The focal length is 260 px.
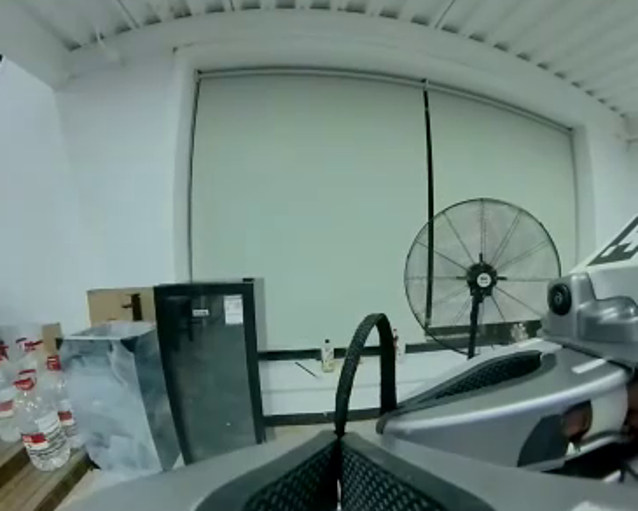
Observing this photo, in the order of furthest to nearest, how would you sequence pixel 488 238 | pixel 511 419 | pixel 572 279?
1. pixel 488 238
2. pixel 572 279
3. pixel 511 419

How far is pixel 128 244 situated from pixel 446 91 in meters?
2.600

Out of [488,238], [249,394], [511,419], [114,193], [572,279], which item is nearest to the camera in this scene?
[511,419]

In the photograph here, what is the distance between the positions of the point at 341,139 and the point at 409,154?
512 mm

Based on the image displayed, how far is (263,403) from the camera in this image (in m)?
0.891

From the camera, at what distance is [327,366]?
5.377 feet

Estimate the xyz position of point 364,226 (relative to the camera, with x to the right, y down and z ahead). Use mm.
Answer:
(312, -204, 1827)

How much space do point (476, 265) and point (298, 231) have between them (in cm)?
111.3

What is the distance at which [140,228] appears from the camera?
1513mm

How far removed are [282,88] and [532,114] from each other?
2.300m

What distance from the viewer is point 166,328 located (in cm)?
87.1

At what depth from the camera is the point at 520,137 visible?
201.6 cm

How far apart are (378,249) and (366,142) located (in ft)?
2.525

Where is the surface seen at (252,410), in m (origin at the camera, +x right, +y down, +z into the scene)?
(-0.263, 0.578, 0.875)

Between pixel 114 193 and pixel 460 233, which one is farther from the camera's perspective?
pixel 114 193

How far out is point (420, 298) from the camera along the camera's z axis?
1.333 m

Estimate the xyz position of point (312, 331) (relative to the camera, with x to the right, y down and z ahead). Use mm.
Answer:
(-52, 524, 1766)

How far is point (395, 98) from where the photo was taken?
1.891 m

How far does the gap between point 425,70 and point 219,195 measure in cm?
182.3

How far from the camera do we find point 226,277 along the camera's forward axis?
5.709 feet

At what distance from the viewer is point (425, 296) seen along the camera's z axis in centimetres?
132.8

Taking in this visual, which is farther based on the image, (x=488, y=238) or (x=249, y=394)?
(x=488, y=238)

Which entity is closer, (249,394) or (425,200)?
(249,394)
